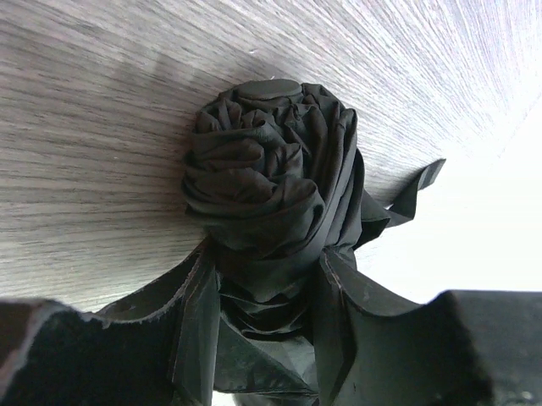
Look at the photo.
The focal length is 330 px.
**How far is the umbrella at x=271, y=169 to the round end cap at x=269, y=88?
Options: 1.4 cm | 2.2 cm | 3.3 cm | 0.9 cm**
3.3 cm

**what's the real distance the surface at x=421, y=197 to the surface at x=103, y=69
Options: 34.8 cm | 16.1 cm**
34.8 cm

**Estimate the camera's range to the round end cap at x=269, y=88.
Options: 12.0 cm | 22.4 cm**
12.0 cm

**Of the surface at x=119, y=200 and the surface at x=478, y=158, which lies nearer to the camera?
Options: the surface at x=478, y=158 | the surface at x=119, y=200**
the surface at x=119, y=200

**In three-dimensional space, how far apart are the surface at x=119, y=200 and the surface at x=478, y=158?
Options: 30.3 cm | 49.2 cm**
49.2 cm

**Could you tell me how far apart the surface at x=259, y=19 and the surface at x=9, y=128 really are?
Options: 12.5 cm | 8.2 cm**
8.2 cm

**how far away is the umbrella at x=271, y=169 from the camera in this shot
Options: 15.0 cm | 10.7 cm**
10.7 cm

**Given the surface at x=9, y=128 and the surface at x=259, y=19, return the one farther from the camera.
Options: the surface at x=9, y=128 | the surface at x=259, y=19**
the surface at x=259, y=19

